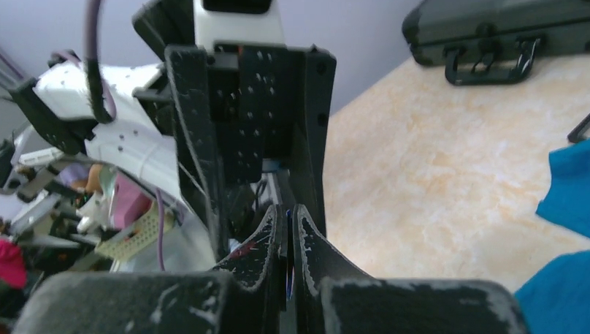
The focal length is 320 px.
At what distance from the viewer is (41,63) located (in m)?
0.644

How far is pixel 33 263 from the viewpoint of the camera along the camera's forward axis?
2.572m

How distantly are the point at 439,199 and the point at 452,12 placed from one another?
0.331 meters

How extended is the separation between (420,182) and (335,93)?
396 millimetres

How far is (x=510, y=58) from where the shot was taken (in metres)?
0.503

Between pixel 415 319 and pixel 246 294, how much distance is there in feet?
0.069

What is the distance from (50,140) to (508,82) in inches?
26.78

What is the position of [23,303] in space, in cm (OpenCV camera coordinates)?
(-207.8, 104.3, 241.0)

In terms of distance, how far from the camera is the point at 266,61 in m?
0.201

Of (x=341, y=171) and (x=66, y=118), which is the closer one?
(x=66, y=118)

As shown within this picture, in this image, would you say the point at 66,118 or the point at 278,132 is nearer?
the point at 278,132

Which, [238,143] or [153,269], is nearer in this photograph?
[238,143]

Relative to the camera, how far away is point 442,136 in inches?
19.69

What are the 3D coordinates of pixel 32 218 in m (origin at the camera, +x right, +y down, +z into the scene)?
(-2.115, 0.418, 2.539)

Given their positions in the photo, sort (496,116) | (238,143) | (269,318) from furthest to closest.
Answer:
1. (496,116)
2. (238,143)
3. (269,318)

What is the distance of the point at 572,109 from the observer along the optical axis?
394mm

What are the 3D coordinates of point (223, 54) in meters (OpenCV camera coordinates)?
(-0.045, -0.071, 0.199)

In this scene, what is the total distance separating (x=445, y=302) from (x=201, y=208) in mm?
195

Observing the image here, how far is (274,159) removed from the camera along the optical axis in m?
0.242

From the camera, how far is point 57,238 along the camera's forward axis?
2574mm

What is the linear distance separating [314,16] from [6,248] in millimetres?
2754

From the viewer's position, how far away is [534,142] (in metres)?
0.395

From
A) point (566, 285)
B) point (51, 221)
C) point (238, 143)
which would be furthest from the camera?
point (51, 221)
